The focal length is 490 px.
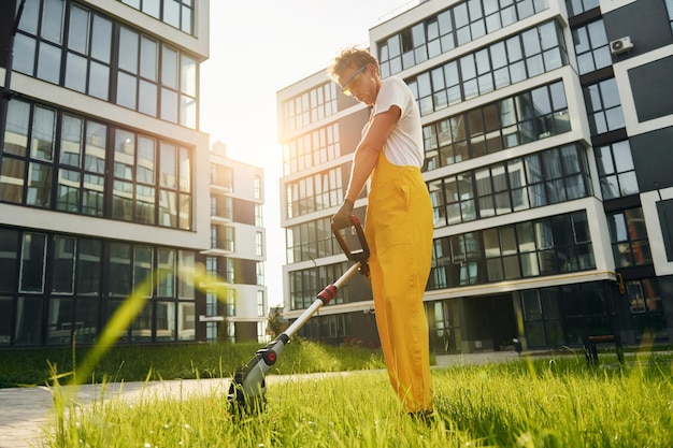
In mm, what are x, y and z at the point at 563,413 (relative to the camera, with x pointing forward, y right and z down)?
(1943, 906, 754)

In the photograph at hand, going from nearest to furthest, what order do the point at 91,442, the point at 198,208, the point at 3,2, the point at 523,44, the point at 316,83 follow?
the point at 91,442 < the point at 3,2 < the point at 198,208 < the point at 523,44 < the point at 316,83

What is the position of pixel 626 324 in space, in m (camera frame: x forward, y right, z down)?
(20.25, 12.03, 4.20)

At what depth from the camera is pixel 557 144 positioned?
2145cm

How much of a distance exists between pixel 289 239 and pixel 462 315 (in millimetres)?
14226

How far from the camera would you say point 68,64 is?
1523cm

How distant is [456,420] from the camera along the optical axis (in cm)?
233

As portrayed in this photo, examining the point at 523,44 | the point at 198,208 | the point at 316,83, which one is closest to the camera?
the point at 198,208

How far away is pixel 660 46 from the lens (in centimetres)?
2130

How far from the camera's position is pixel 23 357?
1162cm

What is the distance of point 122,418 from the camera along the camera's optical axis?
7.73ft

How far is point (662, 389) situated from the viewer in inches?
109

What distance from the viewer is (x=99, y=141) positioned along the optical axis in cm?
1576

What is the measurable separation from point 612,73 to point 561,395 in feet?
78.9

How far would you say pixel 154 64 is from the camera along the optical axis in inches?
699

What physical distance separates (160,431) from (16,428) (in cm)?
178

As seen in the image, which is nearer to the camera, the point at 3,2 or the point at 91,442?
the point at 91,442

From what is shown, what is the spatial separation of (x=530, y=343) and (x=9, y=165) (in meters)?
20.0

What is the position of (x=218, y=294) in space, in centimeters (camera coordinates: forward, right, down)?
(4512, -1089, 657)

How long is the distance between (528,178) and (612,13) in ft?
28.1

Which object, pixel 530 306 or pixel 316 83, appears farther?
pixel 316 83

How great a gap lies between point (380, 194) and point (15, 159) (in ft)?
47.1

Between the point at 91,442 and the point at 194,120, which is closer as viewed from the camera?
the point at 91,442
